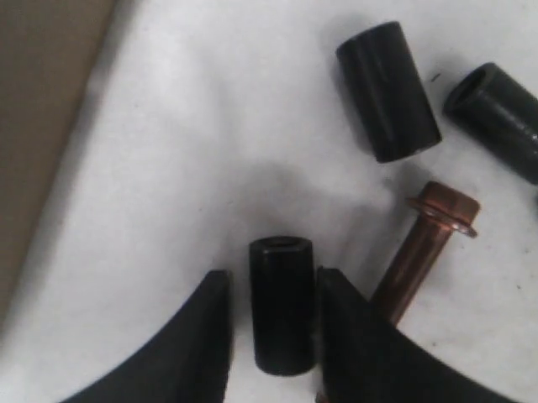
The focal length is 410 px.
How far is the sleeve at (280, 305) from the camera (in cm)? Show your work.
True size ≈ 1.7 cm
Edge pixels: (252, 307), (315, 304)
Apparent size = √((315 − 252)² + (307 − 304)²) = 63 px
Depth = focal length × true size / apparent size = 410 × 1.7 / 63 = 11.1 cm
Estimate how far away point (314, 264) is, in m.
0.128
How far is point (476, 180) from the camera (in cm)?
13.1
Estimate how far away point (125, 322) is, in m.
0.125
